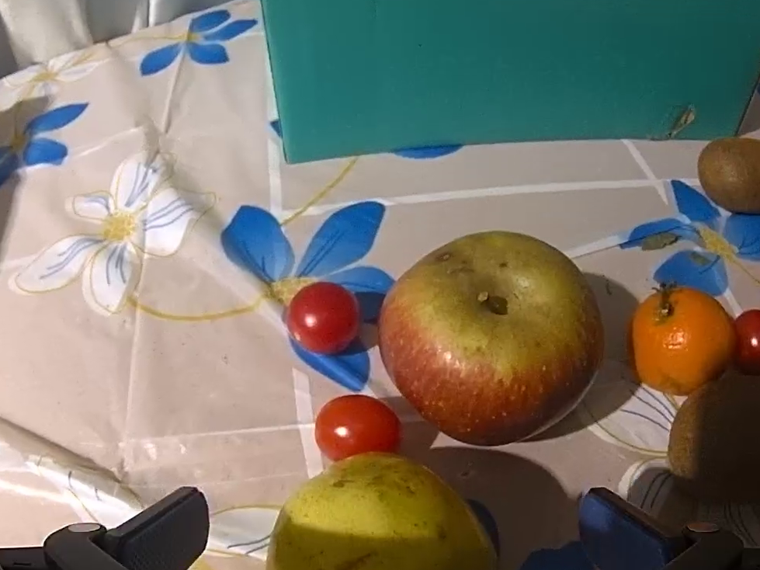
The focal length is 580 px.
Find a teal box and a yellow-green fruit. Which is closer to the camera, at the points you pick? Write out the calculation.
Teal box: at (430, 12), depth ≈ 22.4 cm
Yellow-green fruit: at (379, 556), depth ≈ 11.6 cm
Depths: 11.6 < 22.4
Closer: yellow-green fruit
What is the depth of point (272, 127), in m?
0.305
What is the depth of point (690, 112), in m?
0.288
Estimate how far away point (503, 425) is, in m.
0.160
